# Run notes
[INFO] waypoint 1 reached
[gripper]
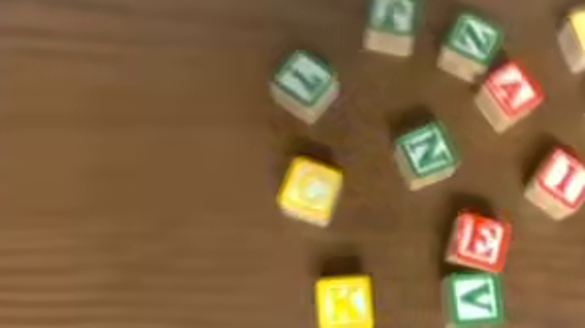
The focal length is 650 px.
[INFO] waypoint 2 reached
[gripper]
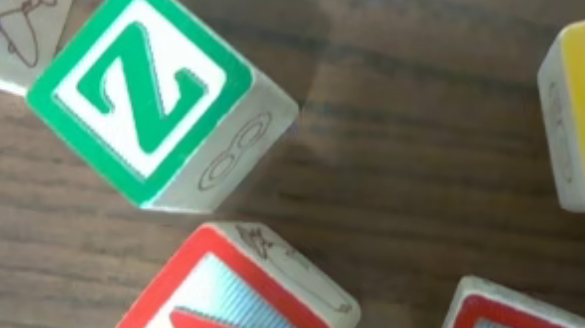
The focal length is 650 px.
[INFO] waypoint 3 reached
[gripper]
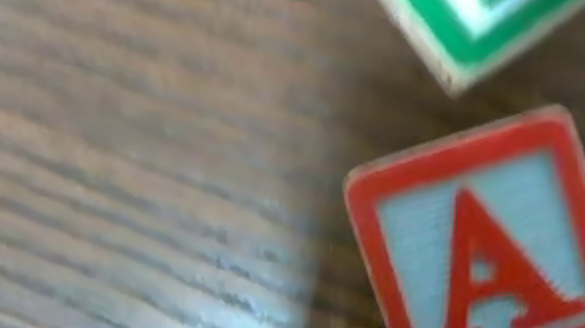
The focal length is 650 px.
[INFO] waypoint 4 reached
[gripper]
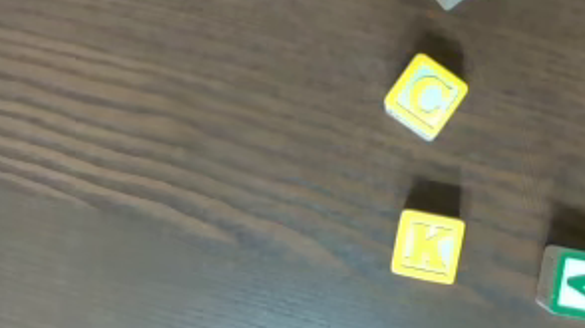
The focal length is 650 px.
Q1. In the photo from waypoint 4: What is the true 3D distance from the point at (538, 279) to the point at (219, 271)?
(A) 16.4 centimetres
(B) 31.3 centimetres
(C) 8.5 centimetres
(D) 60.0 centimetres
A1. (A)

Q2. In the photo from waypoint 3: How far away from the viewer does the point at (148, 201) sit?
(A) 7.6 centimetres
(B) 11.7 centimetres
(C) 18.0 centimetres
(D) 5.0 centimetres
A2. (B)

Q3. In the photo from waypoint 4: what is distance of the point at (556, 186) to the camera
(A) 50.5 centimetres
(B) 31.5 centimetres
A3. (B)

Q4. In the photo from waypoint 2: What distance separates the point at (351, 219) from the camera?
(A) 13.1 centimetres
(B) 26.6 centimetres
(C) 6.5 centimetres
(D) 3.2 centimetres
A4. (A)

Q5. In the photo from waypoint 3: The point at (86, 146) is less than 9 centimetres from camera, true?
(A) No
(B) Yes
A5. (A)

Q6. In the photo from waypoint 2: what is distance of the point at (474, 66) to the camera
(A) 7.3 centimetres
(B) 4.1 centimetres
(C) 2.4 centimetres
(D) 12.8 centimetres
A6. (D)

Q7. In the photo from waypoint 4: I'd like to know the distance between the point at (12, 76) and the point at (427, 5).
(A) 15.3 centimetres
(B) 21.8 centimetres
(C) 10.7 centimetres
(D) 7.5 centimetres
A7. (B)

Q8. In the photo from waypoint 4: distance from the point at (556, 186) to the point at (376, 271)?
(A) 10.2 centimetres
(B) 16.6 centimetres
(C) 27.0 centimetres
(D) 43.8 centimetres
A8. (A)

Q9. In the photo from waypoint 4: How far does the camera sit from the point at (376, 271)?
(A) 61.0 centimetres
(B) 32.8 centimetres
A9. (B)

